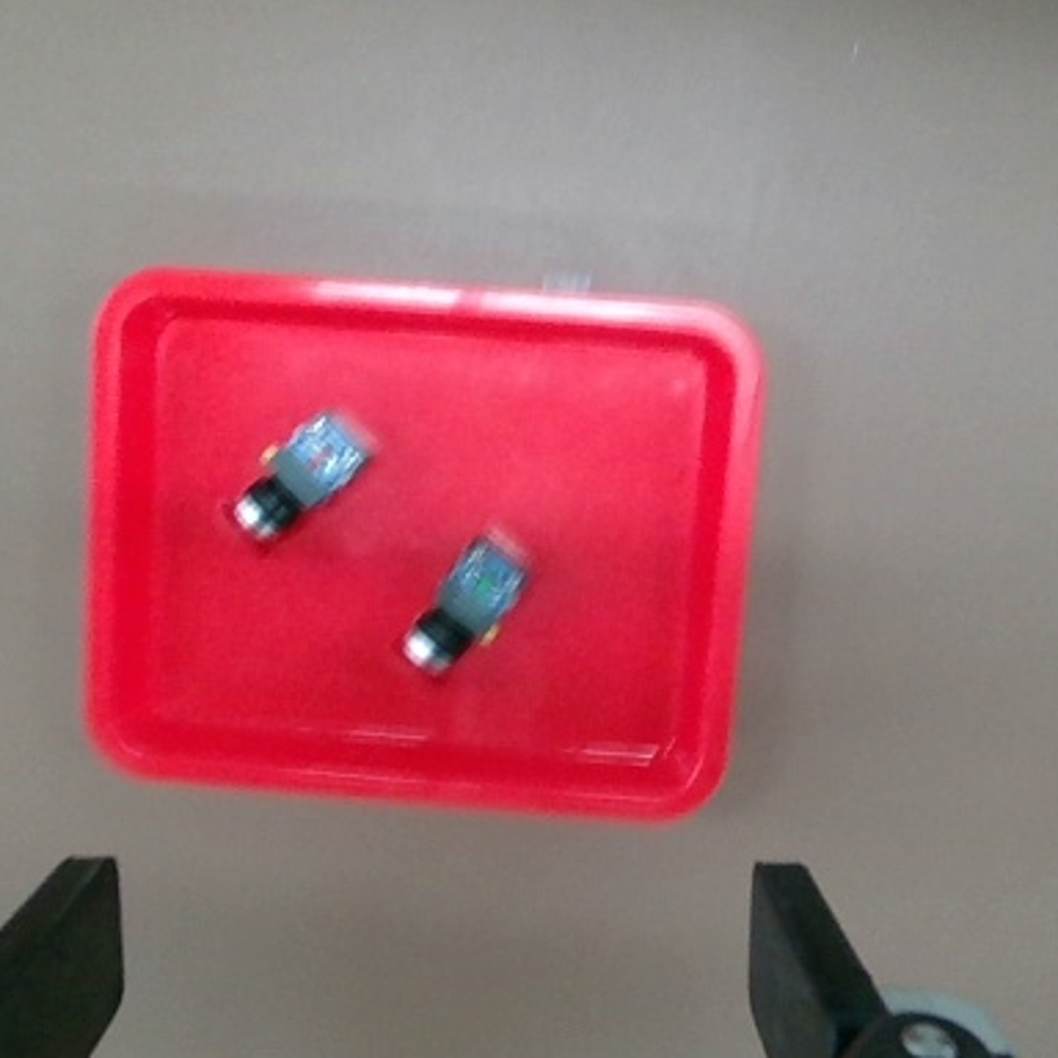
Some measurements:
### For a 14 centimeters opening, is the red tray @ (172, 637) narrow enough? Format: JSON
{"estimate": false}

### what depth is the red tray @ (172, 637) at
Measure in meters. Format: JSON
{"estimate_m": 0.586}

